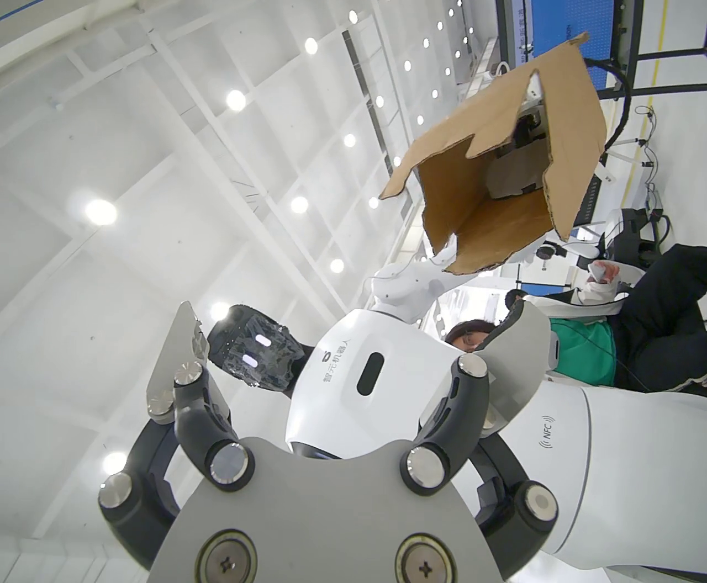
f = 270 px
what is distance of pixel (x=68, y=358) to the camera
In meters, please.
2.82 m.
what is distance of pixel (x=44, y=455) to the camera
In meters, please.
2.77 m.
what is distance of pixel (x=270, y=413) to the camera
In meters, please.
4.13 m.
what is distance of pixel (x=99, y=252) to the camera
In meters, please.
2.82 m.
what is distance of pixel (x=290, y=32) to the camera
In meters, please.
3.48 m.
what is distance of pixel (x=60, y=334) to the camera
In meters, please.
2.74 m.
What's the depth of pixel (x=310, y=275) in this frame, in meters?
4.31 m.
